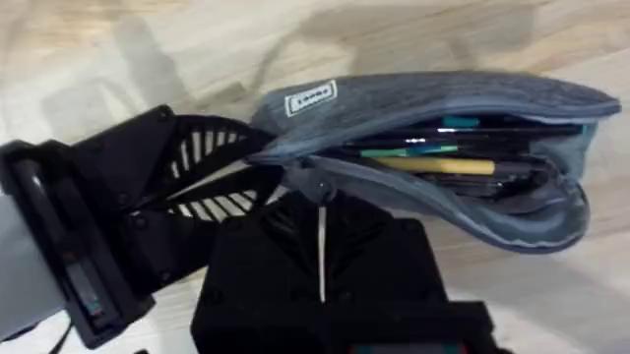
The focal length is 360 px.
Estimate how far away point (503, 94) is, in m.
0.196
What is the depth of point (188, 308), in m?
0.339
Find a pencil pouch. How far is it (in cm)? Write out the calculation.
Position in the image: (320, 114)
Endpoints: (265, 98), (579, 176)
Size in the image = sqrt((579 - 265)**2 + (176 - 98)**2) = 324 px
Real size ~ 22.1 cm
Distance = focal length * real size / size in the image = 360 * 22.1 / 324 = 24.6 cm
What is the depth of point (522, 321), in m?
0.302
